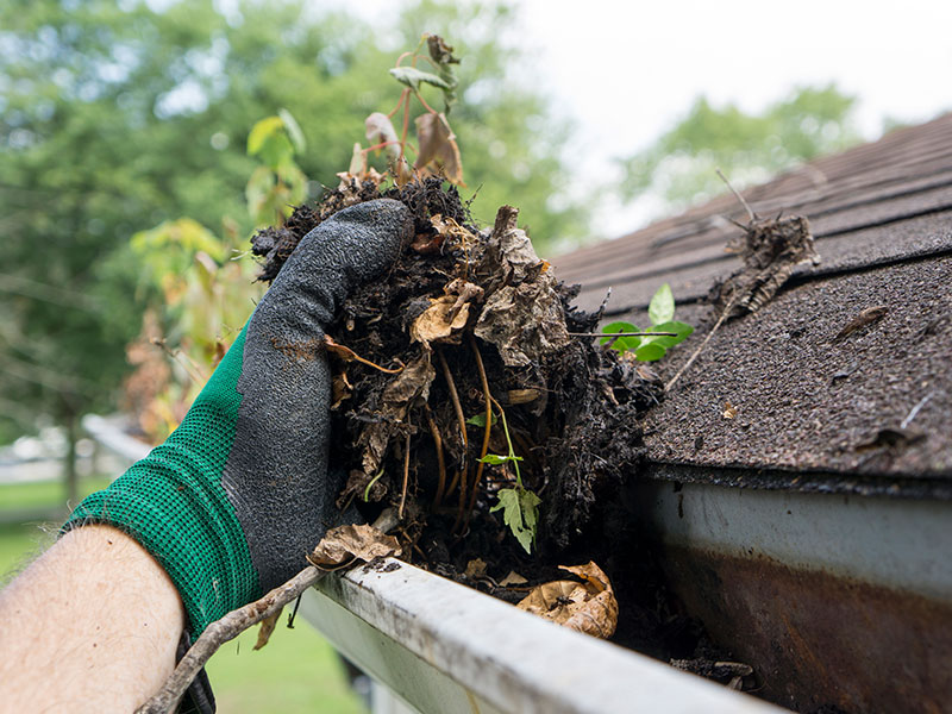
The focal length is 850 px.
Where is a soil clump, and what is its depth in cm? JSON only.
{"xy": [474, 370], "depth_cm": 34.1}
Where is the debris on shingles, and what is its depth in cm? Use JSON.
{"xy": [757, 269], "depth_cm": 42.9}
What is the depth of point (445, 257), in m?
0.35
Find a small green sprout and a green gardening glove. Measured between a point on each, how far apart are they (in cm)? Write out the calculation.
Small green sprout: pixel (515, 496), depth: about 32.2 cm
Green gardening glove: pixel (256, 436), depth: about 32.5 cm
Difference across the image: about 10.2 cm
Depth difference = 32.5 - 32.2 = 0.3 cm
Distance = sqrt(difference across the image^2 + depth difference^2) = sqrt(10.2^2 + 0.3^2) = 10.2 cm
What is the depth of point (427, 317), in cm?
32.3
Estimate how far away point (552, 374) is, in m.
0.34
